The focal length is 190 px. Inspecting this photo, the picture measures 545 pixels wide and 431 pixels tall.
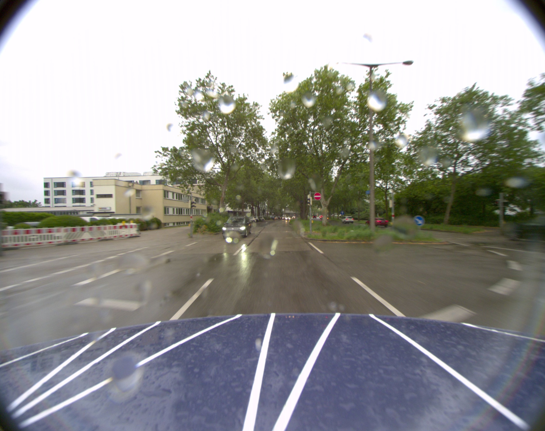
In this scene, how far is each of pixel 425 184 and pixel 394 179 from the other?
10.0 metres

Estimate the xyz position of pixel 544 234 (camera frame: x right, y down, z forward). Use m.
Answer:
(14.96, 0.94, 10.55)

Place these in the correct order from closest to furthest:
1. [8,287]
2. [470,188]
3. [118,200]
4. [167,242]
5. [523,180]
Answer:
[8,287], [167,242], [523,180], [470,188], [118,200]

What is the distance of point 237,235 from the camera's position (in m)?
13.8

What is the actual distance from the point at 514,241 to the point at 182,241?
70.9ft

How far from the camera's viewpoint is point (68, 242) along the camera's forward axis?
1180 cm

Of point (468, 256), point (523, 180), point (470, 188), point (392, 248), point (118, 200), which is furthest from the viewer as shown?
point (118, 200)

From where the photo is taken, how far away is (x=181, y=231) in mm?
21628

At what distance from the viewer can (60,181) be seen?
73.6m

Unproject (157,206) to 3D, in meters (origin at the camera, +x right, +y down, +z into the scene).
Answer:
(-19.36, -1.93, 31.98)

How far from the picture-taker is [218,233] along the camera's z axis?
18756 mm

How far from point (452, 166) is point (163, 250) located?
2568cm

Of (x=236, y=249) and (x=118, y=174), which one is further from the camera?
(x=118, y=174)

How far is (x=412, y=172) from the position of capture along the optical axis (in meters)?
25.6

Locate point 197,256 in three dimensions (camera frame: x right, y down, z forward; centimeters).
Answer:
(-329, 168, 827)

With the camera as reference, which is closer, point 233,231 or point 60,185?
point 233,231

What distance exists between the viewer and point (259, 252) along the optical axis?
28.9 ft

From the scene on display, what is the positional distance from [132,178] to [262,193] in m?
57.6

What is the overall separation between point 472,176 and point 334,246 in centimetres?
2209

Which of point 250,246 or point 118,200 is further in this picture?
point 118,200

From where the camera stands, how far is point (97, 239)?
511 inches

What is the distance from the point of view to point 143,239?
1441 cm

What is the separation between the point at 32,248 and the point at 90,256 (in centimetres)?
739
